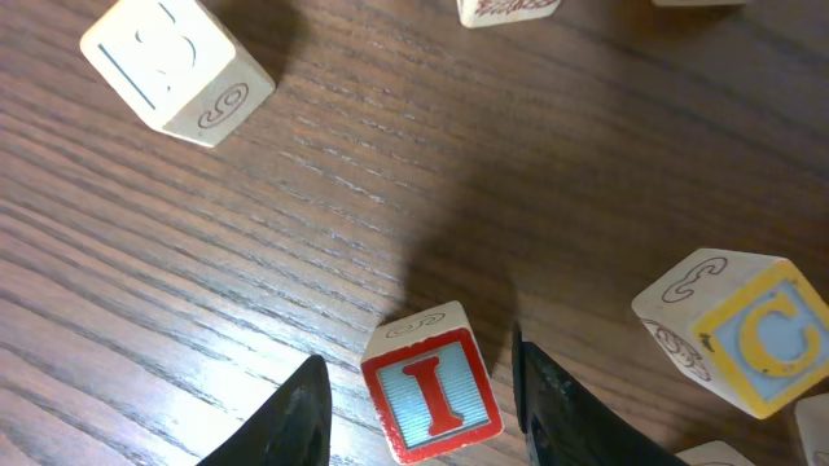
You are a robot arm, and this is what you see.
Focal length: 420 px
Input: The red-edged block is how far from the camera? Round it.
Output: Roughly 0.10 m
